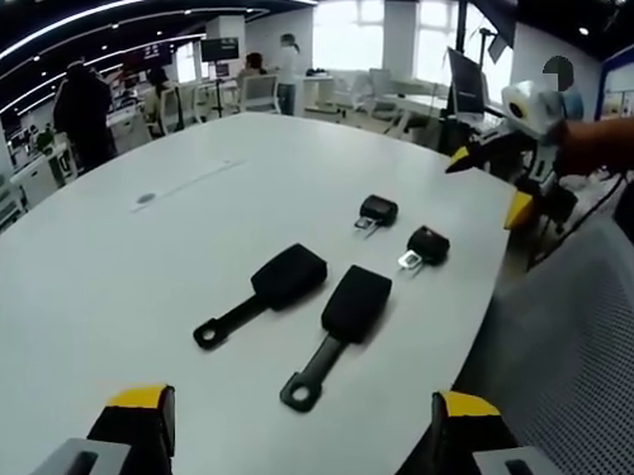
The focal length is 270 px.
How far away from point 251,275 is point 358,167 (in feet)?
1.18

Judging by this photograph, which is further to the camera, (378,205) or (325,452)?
(378,205)

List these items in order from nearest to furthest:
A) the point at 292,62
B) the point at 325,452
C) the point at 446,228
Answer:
the point at 325,452
the point at 446,228
the point at 292,62

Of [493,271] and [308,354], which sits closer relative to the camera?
[308,354]

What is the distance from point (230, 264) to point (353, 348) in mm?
179

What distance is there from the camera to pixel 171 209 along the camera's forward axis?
419 mm

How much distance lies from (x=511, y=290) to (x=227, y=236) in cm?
39.6

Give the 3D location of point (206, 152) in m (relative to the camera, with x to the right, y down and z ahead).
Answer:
(-0.285, -0.228, 0.639)

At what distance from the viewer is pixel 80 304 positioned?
24.7 cm

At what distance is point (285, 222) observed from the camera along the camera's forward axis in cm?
39.0

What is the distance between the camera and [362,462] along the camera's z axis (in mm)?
151

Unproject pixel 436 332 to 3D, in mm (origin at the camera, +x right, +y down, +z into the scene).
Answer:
(127, 96, 249)

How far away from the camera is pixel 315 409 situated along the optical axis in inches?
7.38

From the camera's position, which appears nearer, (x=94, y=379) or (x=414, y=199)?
(x=94, y=379)

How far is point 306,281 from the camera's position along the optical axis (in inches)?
10.92

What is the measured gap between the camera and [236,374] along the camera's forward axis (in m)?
0.21

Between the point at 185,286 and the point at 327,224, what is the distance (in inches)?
8.30

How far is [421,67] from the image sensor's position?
126.81 inches

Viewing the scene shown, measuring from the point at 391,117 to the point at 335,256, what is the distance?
2.51m

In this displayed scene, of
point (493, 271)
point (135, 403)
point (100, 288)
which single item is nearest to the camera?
point (135, 403)

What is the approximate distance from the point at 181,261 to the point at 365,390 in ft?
0.88

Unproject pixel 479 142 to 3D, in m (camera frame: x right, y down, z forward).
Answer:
(0.222, -0.134, 0.303)

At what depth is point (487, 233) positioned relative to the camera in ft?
1.30
